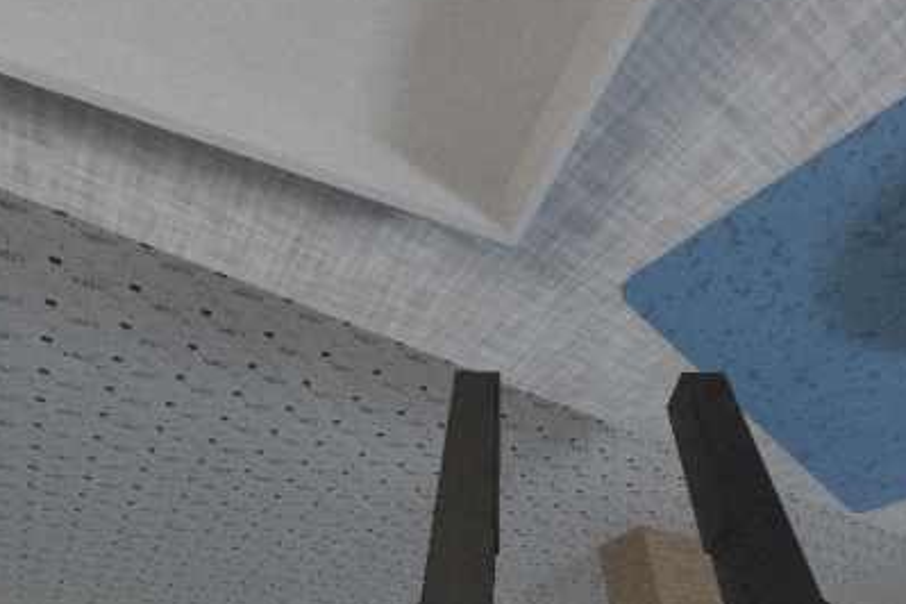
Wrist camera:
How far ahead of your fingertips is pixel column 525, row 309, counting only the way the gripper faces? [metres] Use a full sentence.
Only counting the approach direction, pixel column 525, row 309 is forward of the fingertip plane by 0.102 m.

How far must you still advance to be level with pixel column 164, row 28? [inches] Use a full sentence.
Along the gripper's pointing direction, pixel column 164, row 28 lies ahead of the fingertips by 3.7 in.

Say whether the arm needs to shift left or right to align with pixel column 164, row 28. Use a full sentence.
Compared with the jaws, pixel column 164, row 28 is off to the left.

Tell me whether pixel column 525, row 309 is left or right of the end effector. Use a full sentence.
To center on pixel column 525, row 309, the arm must translate left.

